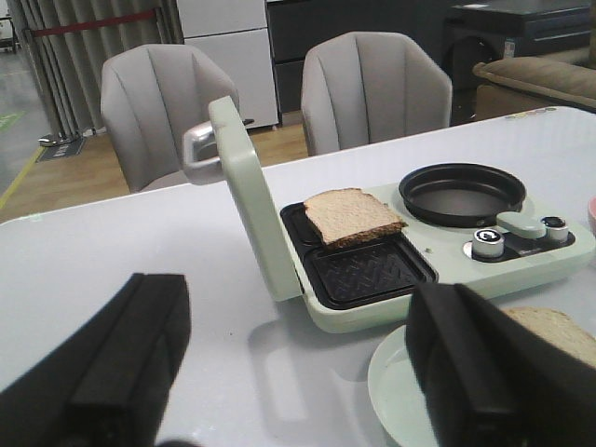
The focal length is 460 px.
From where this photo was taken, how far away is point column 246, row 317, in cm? I'd say 56.0 cm.
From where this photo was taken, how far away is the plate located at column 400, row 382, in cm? I'd say 44.7 cm.
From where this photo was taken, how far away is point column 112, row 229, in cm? I'd say 79.9 cm.
